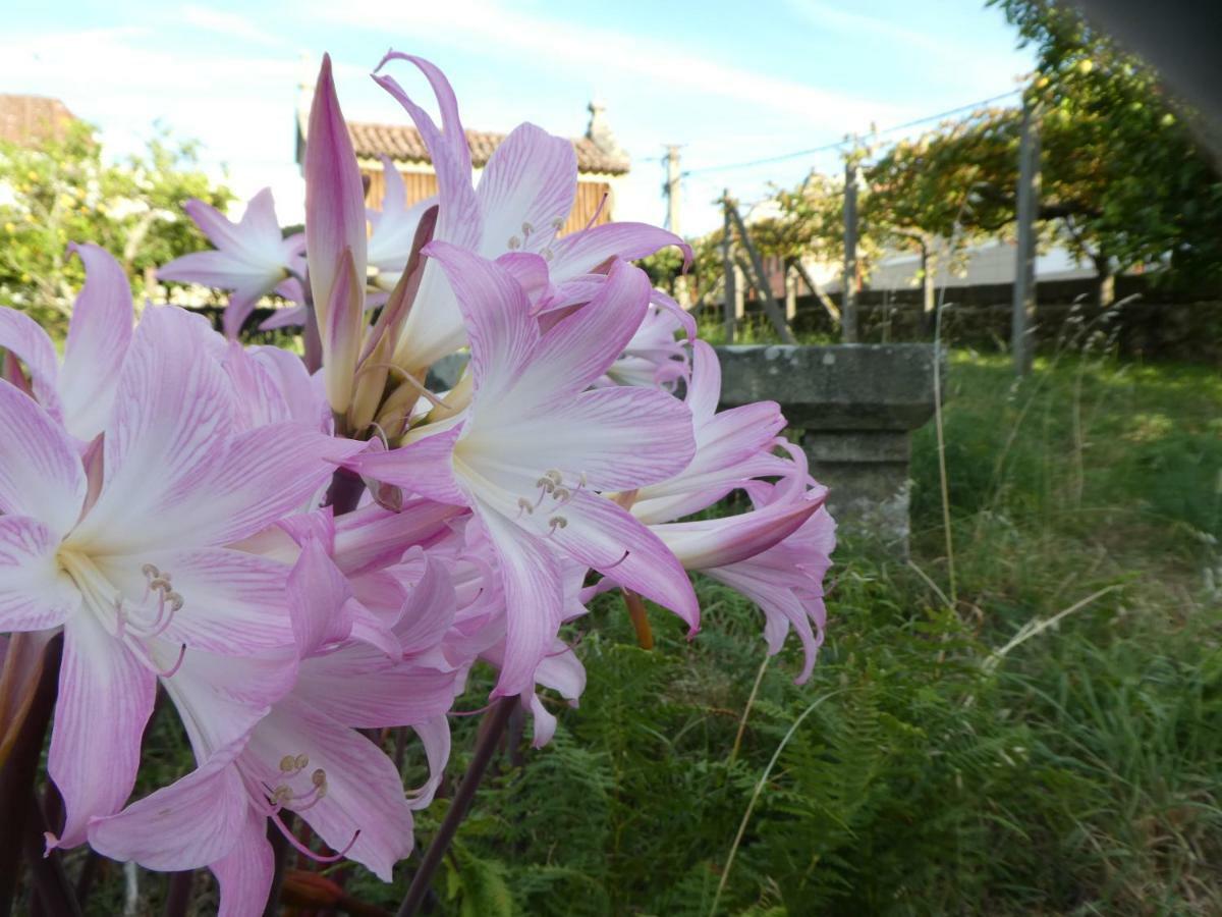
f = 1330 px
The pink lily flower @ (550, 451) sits 31.4 cm from the camera.
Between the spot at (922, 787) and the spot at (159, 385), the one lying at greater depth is the spot at (922, 787).
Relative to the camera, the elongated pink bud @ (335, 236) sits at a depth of 31.3 cm.
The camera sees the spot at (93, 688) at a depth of 30.5 cm.
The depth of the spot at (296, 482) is 30.6 cm.
